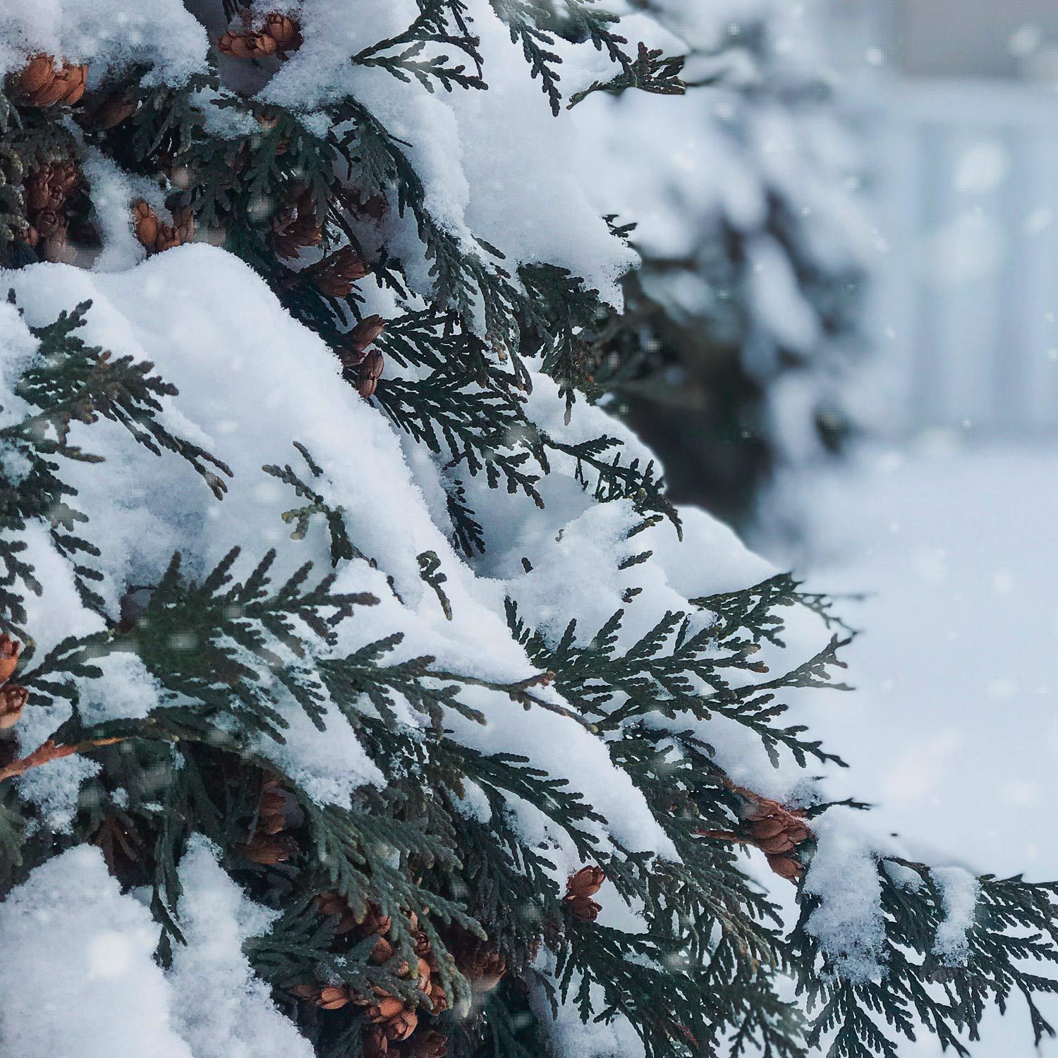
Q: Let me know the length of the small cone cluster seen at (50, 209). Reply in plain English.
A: It's about 2.2 centimeters long.
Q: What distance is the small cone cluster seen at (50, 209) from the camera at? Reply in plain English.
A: It's roughly 36.7 centimeters from the lens.
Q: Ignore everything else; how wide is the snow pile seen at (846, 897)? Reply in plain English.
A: About 1.8 centimeters.
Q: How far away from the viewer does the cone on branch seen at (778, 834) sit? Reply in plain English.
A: Looks like 39.8 centimeters.
